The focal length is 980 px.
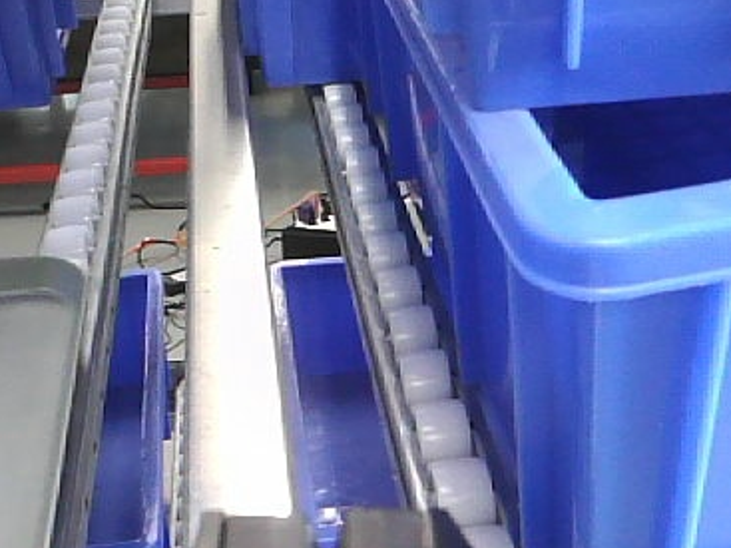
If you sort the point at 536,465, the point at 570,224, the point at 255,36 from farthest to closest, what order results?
the point at 255,36 > the point at 536,465 > the point at 570,224

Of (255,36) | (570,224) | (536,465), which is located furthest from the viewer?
(255,36)

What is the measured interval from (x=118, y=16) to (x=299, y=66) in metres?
0.307

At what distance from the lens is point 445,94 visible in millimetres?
309

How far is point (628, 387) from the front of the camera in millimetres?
262

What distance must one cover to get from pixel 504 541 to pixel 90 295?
256 millimetres

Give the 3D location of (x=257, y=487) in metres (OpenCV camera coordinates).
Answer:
(-0.041, 0.081, 0.373)

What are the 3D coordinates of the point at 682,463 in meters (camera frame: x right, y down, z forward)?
(0.087, 0.052, 0.278)

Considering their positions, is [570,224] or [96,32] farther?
[96,32]

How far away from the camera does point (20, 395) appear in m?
0.429

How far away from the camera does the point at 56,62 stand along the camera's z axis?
0.706 meters

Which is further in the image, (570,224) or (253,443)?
(253,443)

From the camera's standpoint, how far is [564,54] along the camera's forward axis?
10.89 inches

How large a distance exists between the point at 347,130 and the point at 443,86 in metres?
0.396

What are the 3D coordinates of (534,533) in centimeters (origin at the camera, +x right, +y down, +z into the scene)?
(5.6, 8.6, 32.9)

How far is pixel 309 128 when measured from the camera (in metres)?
0.792

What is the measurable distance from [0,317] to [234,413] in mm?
149

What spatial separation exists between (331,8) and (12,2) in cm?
20.4

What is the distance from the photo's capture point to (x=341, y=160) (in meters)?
0.682

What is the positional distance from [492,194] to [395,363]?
0.219m

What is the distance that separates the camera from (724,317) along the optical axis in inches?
9.75

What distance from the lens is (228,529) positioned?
0.106 metres

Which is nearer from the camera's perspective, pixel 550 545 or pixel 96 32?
pixel 550 545
